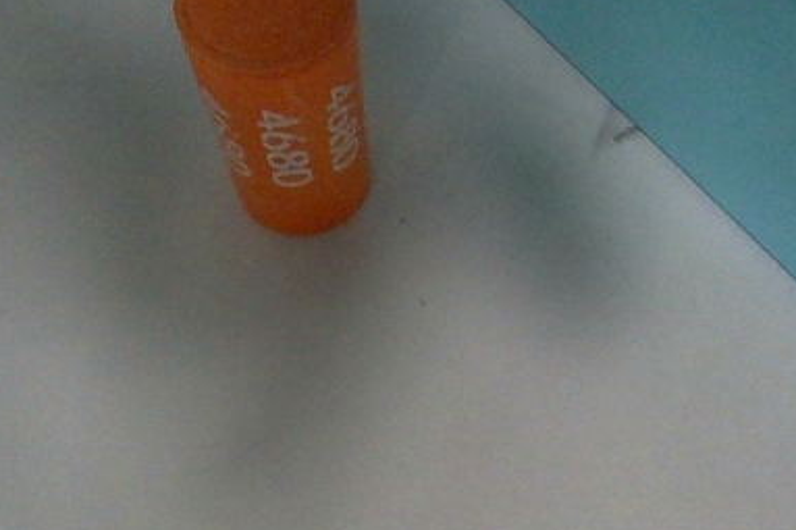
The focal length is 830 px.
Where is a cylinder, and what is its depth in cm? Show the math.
Location: (279, 80)
Edge pixels: (202, 90), (360, 77)
Apparent size = √((360 − 202)² + (90 − 77)²) = 159 px
Actual size ≈ 4.1 cm
Depth = focal length × actual size / apparent size = 830 × 4.1 / 159 = 21.4 cm
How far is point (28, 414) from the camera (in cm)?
25.3
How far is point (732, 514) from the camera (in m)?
0.239
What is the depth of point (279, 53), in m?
0.200
